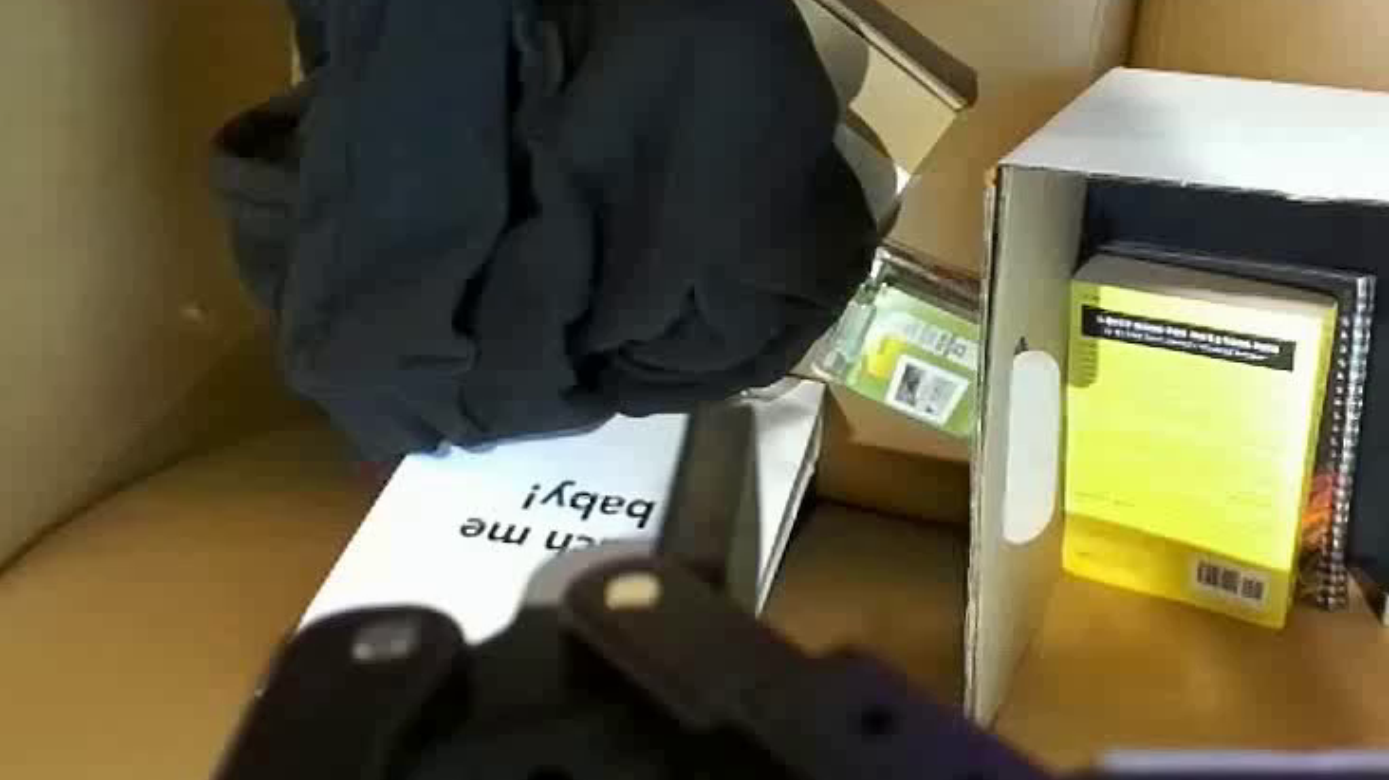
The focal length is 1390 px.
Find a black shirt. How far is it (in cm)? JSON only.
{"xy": [536, 133], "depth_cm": 71.3}
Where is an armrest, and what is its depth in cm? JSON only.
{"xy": [120, 118], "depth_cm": 80.7}
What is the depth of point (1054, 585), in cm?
82.6
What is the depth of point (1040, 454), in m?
0.719
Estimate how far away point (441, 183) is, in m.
0.706
